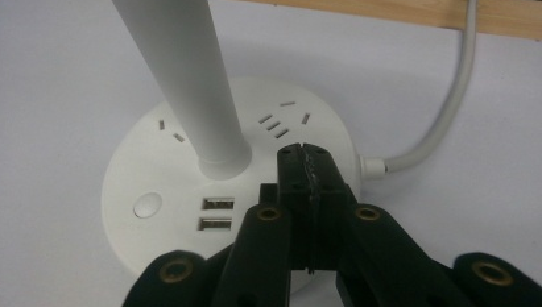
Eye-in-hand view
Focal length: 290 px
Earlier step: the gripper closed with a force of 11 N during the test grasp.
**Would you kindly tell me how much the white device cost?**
I'm sorry, but I can't tell its price from the photo.

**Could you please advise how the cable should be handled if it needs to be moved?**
Hold it gently and avoid bending it sharply or tugging on it where it joins the base.

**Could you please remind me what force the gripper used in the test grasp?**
The gripper used a force of 11 N in the test grasp.

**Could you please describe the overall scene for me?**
A white, round-based device with an upright post sits on a pale surface, with sockets and other fittings on its base. A light-coloured cable leads away from its side, and a strip of wood-like material runs along the top edge. A dark gripper with brass-coloured rings at its joints reaches in from the bottom.

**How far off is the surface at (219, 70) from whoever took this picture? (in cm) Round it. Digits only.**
9

